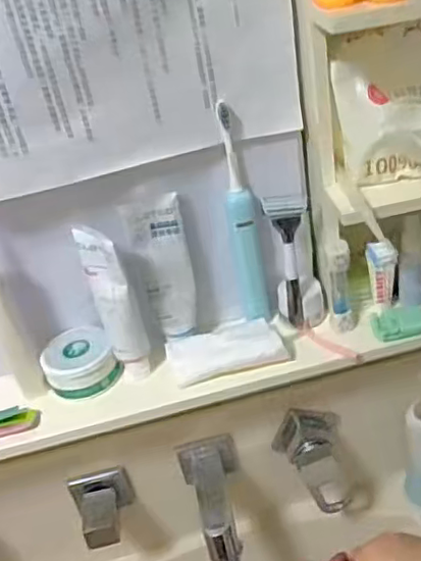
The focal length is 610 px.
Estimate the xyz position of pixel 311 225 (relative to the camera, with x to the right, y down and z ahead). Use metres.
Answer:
(0.105, -0.056, 0.613)

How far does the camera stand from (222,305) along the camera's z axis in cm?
62.7

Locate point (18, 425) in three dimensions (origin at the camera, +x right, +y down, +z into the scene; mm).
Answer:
(-173, 133, 589)

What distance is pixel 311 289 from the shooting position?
1.991 ft

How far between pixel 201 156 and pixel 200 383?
20.9 centimetres

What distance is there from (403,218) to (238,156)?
0.169m

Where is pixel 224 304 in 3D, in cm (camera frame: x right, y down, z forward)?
(1.7, 2.4, 62.7)

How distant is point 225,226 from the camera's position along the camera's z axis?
0.574m

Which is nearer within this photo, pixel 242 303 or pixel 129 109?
pixel 129 109

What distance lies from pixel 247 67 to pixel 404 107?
0.135 metres

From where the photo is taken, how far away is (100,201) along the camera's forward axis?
1.791 ft

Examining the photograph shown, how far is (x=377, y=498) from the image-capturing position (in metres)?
0.721

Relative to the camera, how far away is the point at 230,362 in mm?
572

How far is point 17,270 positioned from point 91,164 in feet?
0.439

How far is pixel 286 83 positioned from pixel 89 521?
1.551 ft

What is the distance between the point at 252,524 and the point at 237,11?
23.02 inches

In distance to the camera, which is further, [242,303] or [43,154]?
[242,303]

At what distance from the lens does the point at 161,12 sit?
1.541 feet

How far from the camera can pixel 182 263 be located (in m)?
0.577

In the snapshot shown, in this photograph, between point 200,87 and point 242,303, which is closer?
point 200,87

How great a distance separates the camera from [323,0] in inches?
16.56
